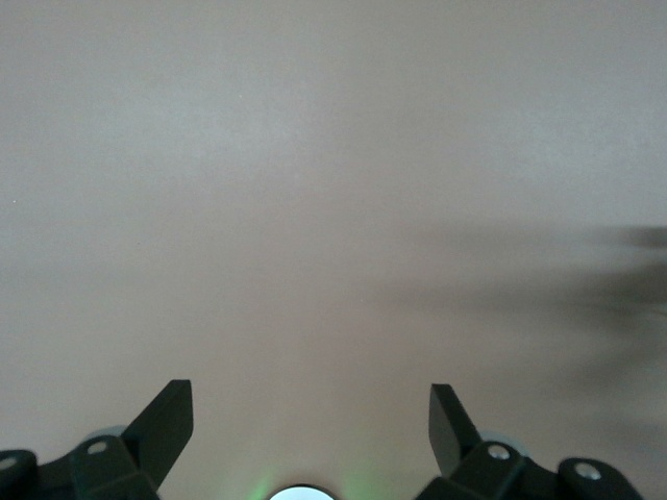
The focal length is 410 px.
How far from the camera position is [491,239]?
59.7 centimetres

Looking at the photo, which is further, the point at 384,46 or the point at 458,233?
the point at 458,233

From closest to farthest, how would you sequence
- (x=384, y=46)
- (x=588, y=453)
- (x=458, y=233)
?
(x=384, y=46) < (x=458, y=233) < (x=588, y=453)

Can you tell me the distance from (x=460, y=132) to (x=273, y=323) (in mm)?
398

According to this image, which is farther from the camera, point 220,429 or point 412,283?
point 220,429

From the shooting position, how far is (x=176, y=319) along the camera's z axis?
25.19 inches

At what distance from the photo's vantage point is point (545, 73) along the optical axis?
0.55 meters

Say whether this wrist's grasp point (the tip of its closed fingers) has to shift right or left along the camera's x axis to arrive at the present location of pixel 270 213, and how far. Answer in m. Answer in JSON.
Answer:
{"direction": "left", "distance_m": 0.088}

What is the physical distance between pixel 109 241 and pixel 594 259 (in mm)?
735

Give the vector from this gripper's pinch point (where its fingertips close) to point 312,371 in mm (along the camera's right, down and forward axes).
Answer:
(-29, 126, 485)

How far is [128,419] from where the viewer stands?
68.0 cm

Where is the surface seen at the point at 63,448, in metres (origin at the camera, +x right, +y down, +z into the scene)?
(-0.475, 0.337, 0.695)

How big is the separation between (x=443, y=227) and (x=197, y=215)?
0.37 meters

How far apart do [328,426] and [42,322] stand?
497mm

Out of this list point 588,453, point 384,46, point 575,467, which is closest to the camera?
point 575,467

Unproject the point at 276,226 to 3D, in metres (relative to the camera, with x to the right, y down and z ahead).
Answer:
(-0.090, -0.042, 0.605)

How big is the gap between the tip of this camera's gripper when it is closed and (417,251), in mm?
464

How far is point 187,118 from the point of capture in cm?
57.9

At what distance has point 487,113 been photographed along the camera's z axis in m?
0.56

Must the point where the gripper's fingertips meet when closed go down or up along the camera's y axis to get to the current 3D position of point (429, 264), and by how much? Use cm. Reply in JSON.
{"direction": "up", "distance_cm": 4.8}

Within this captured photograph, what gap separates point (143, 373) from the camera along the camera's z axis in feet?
2.17

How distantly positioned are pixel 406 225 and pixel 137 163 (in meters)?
0.41

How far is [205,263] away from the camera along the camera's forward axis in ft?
2.04

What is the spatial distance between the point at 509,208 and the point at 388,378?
1.052 ft

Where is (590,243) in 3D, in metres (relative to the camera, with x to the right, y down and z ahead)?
(0.375, -0.017, 0.593)

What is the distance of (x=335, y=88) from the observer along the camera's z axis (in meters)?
0.56

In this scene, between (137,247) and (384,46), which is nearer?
(384,46)
